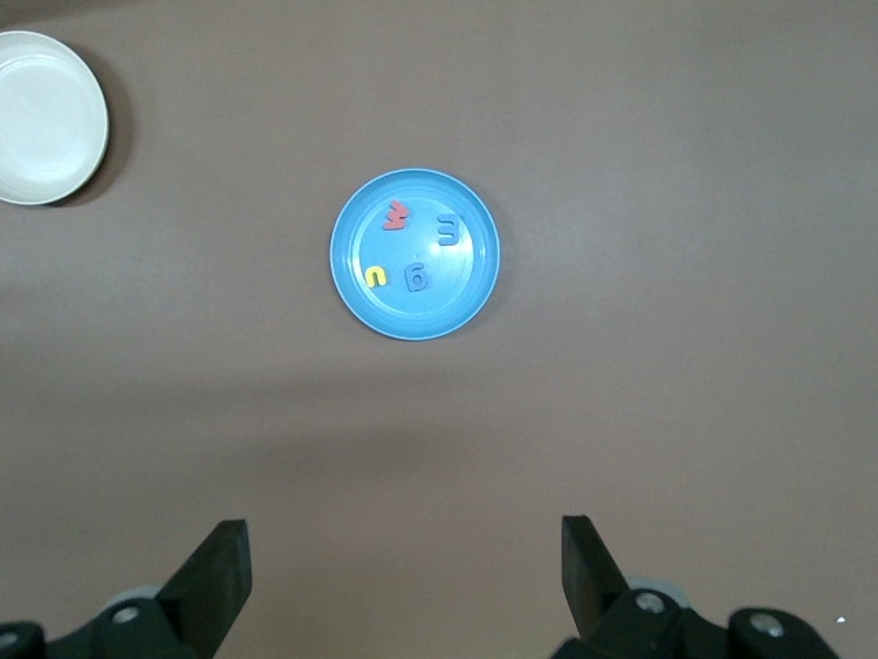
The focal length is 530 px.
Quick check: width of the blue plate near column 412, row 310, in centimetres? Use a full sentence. The span of the blue plate near column 412, row 310 from edge to edge is 20.0 centimeters.
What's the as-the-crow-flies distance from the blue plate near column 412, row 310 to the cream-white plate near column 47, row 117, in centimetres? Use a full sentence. Between the blue plate near column 412, row 310 and the cream-white plate near column 47, row 117, the distance is 50.2 centimeters.
